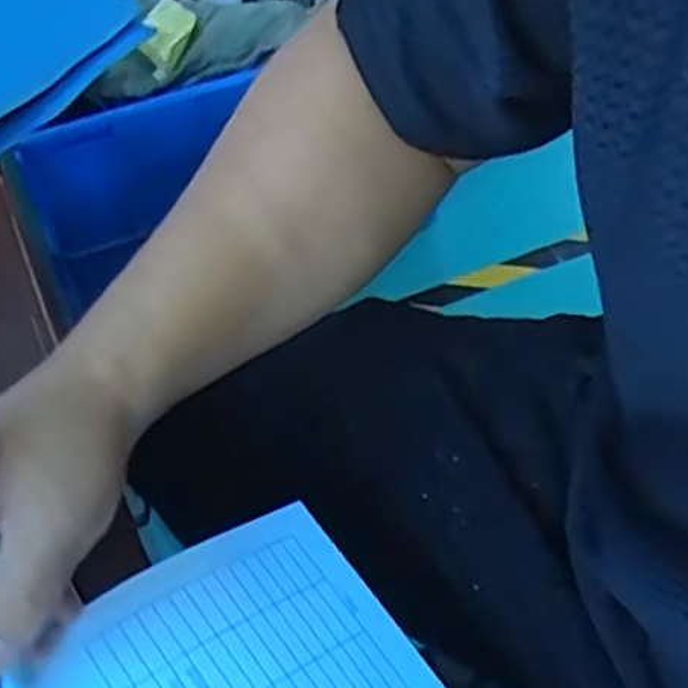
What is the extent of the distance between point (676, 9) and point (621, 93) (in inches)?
1.19

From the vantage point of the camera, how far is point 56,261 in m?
1.073

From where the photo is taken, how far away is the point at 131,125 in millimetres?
1019

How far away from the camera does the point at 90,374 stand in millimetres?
322

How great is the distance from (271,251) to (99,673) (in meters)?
0.183

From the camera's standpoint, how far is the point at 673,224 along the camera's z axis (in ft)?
0.862

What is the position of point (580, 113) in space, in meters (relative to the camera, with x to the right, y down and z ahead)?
(0.071, -0.068, 0.281)

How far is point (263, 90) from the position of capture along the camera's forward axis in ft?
1.294

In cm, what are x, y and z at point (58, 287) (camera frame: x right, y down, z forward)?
(-36.4, -6.9, 109.8)

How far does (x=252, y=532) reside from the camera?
38.0 cm

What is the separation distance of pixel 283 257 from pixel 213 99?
755mm

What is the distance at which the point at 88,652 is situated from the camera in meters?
0.320

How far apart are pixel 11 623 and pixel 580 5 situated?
0.836 feet

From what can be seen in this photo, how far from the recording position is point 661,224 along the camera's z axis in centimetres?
26.6

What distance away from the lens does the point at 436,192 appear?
42.2 centimetres

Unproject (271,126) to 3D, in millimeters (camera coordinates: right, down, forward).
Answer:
(-33, -91, 384)

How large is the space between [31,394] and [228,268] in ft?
0.313
